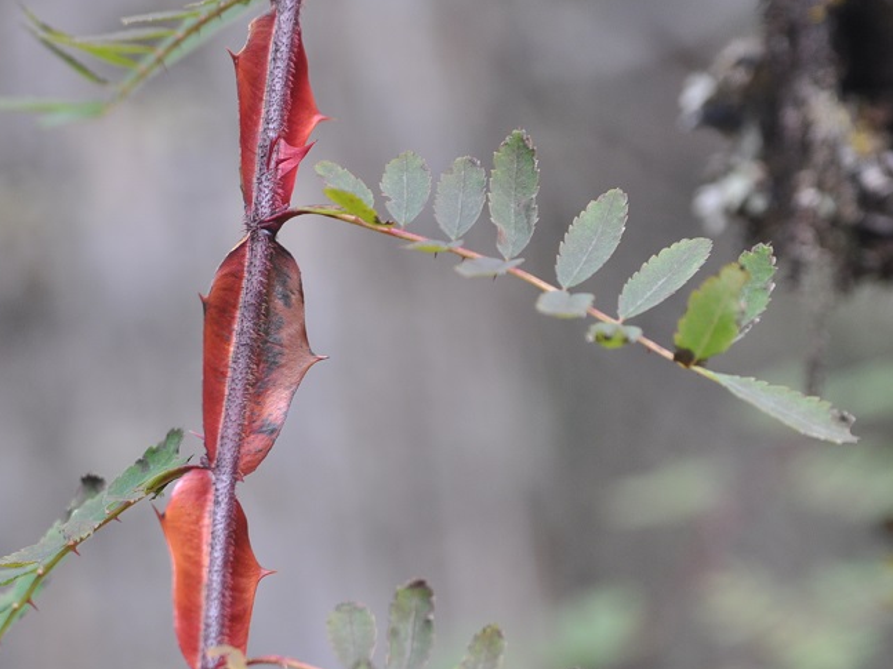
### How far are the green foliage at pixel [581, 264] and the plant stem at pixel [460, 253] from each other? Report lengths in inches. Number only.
0.8

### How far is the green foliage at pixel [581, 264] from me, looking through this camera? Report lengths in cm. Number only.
18.2

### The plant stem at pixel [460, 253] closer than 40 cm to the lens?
Yes.

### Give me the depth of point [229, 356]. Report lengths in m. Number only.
0.170

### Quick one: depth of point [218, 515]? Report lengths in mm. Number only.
168

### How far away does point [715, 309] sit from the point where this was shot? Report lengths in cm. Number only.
16.3

